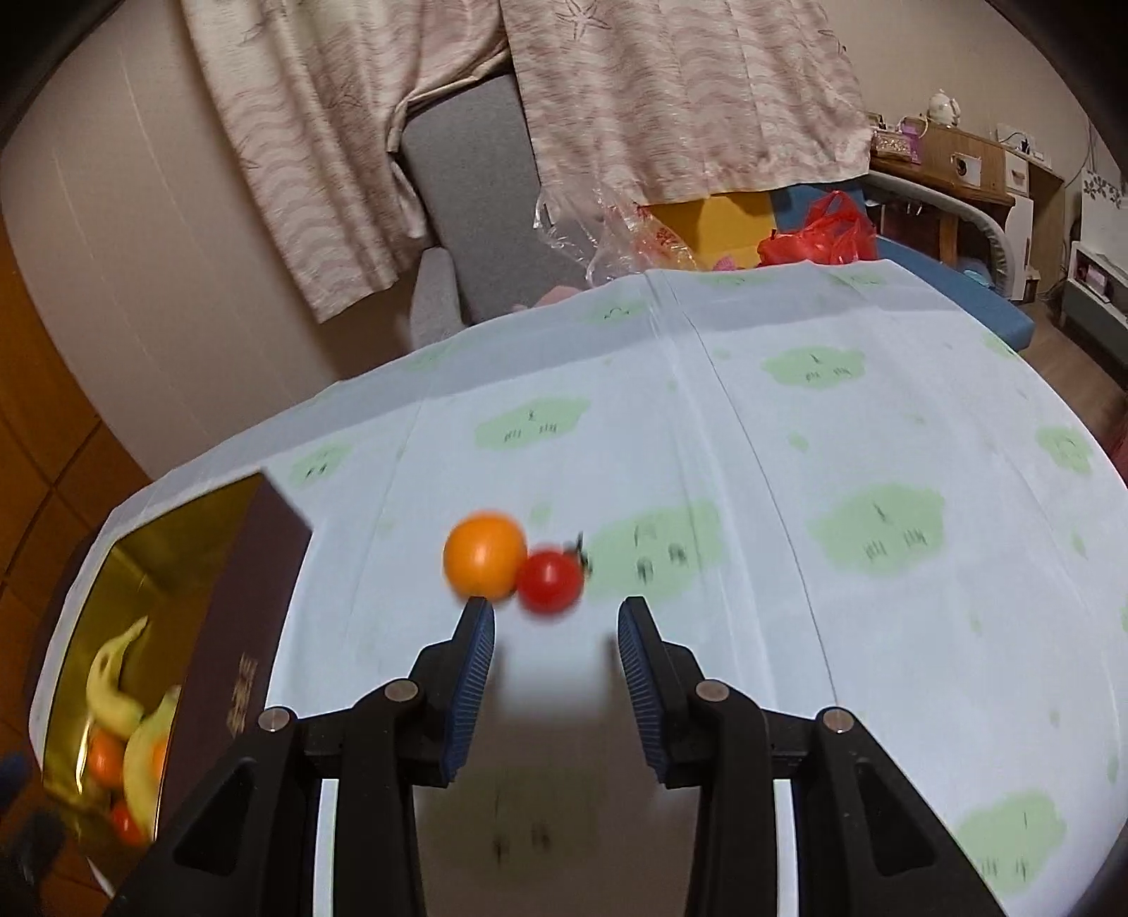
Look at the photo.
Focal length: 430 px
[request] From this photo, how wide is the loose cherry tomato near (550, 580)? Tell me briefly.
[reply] 26 mm or so.
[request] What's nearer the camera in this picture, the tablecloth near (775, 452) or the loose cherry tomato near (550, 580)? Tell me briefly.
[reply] The loose cherry tomato, I think.
